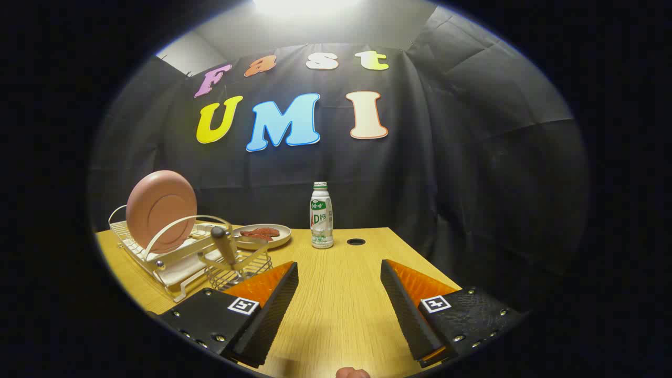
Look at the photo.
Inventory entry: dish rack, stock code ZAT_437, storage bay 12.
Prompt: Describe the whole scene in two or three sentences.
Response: A two-fingered gripper reaches over a light wooden table that holds a dish rack, a bottle and dishes. Behind the table hangs a dark cloth with colorful letters on it. The view is round and dark at the edges, as if taken through a fisheye lens.

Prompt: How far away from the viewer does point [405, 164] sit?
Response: approximately 67.3cm

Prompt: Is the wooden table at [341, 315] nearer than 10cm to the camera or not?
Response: no

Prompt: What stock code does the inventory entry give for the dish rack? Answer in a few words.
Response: Stock code ZAT_437

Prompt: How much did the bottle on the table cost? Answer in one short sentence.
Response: The photo doesn't show what the bottle cost.

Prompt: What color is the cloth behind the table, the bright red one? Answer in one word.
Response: Black

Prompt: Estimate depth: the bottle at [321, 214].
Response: approximately 42.6cm

